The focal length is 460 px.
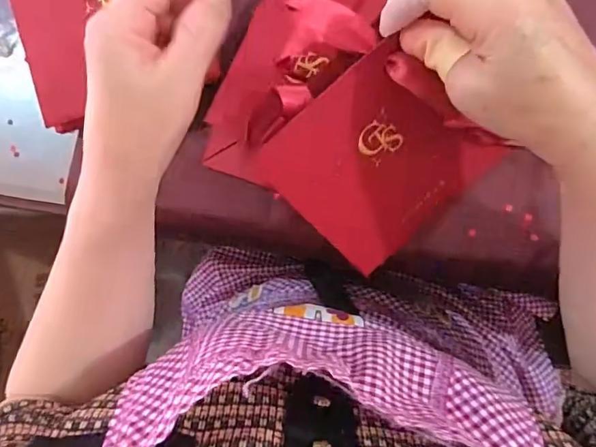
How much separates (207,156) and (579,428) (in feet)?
1.058

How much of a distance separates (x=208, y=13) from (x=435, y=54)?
0.122m

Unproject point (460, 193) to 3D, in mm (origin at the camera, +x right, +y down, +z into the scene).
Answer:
(121, -23, 345)

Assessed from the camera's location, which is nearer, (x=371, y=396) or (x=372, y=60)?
(x=371, y=396)

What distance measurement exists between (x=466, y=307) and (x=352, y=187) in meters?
0.262

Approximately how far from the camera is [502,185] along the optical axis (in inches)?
13.49

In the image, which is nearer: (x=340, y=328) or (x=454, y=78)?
(x=454, y=78)

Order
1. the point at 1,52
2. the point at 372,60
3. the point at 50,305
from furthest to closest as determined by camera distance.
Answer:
the point at 1,52
the point at 50,305
the point at 372,60

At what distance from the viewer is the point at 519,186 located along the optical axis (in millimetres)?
340

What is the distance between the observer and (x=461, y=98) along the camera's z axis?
24.0 centimetres

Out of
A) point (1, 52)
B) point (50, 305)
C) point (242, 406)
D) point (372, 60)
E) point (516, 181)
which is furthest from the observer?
point (1, 52)

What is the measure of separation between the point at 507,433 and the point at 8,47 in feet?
1.568

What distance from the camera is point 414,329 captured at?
409mm

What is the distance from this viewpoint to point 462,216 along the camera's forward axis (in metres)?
0.347

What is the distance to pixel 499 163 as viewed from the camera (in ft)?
1.119

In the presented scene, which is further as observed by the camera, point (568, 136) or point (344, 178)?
point (344, 178)

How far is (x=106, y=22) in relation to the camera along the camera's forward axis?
0.749ft

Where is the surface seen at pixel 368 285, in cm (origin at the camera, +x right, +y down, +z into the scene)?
(7.1, 6.3, 46.7)

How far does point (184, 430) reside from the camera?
9.11 inches

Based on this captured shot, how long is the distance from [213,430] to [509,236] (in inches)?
9.71

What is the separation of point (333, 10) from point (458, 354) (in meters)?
0.302

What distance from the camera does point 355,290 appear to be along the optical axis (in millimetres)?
446

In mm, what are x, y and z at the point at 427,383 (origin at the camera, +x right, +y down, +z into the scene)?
(76, 94, 271)
